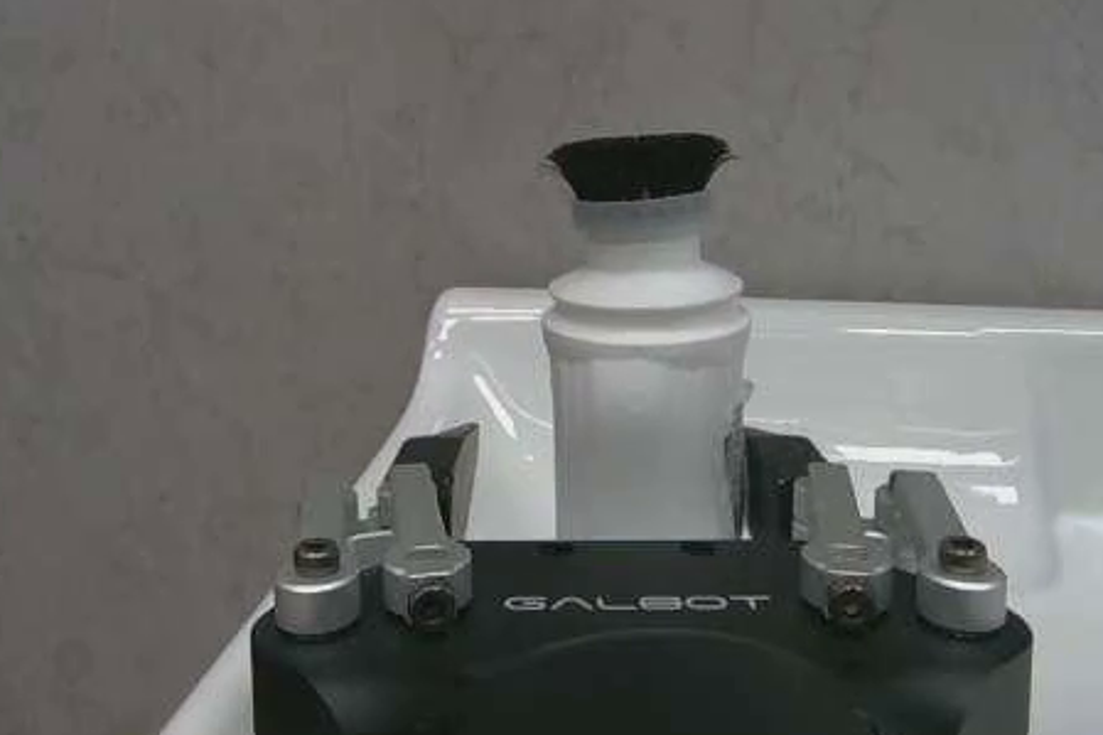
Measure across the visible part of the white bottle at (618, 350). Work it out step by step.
Actual size ≈ 3.5 cm
Edges: (549, 350), (743, 350)
Size in pixels = 743 − 549 = 194 px
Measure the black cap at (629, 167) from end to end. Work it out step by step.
Actual size ≈ 2.9 cm
Edges: (562, 171), (721, 163)
Size in pixels = √((721 − 562)² + (171 − 163)²) = 159 px
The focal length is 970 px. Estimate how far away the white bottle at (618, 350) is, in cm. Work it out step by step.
Depth = focal length × actual size / size in pixels = 970 × 3.5 / 194 = 17.5 cm
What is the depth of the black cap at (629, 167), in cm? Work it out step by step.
Depth = focal length × actual size / size in pixels = 970 × 2.9 / 159 = 17.7 cm
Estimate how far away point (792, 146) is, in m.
0.37
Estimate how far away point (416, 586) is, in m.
0.12
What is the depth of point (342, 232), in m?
0.40
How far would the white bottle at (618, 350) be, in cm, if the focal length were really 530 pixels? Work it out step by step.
Depth = focal length × actual size / size in pixels = 530 × 3.5 / 194 = 9.6 cm
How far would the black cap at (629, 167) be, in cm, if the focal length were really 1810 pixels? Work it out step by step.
Depth = focal length × actual size / size in pixels = 1810 × 2.9 / 159 = 33.0 cm
